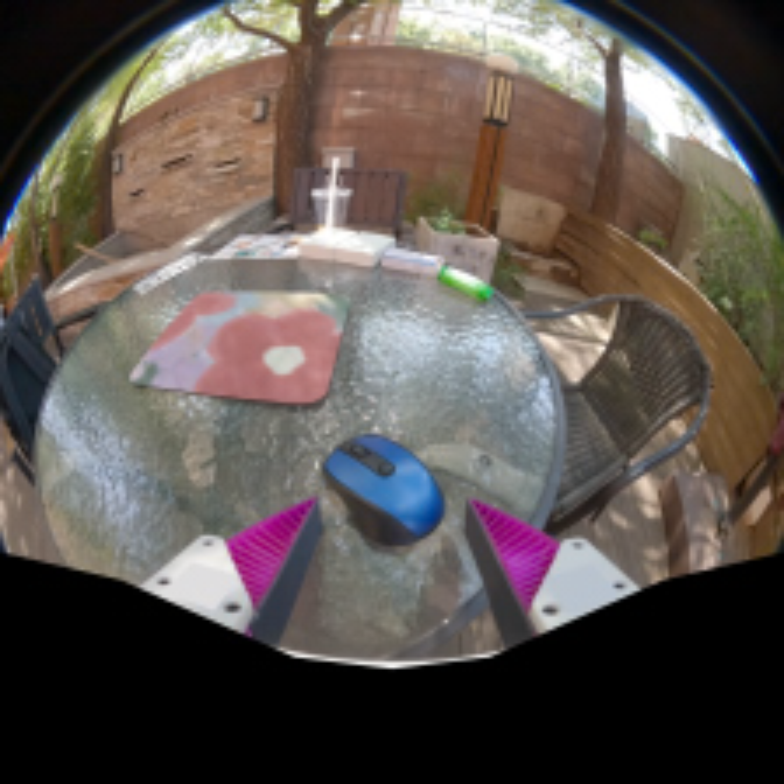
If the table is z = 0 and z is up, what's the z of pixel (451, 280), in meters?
Its height is 0.016 meters.
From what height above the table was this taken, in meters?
It's 0.206 meters up.
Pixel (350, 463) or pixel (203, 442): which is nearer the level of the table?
Pixel (203, 442) is lower.
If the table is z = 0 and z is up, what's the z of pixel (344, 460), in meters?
Its height is 0.019 meters.
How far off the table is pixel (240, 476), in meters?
It's 0.000 meters up.
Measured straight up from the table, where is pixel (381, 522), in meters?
Its height is 0.017 meters.
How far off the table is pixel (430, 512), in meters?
Its height is 0.019 meters.
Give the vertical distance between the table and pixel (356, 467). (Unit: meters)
It's 0.021 meters up.
